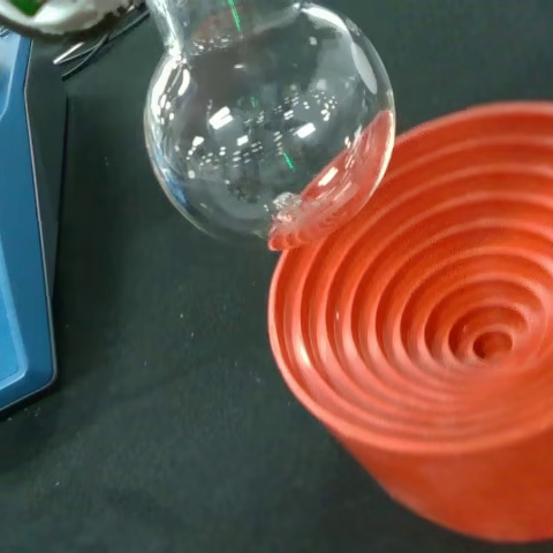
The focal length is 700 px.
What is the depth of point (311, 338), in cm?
18.0
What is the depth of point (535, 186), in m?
0.177
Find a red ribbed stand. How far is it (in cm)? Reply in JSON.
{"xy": [464, 380], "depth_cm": 16.7}
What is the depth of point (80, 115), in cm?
43.6
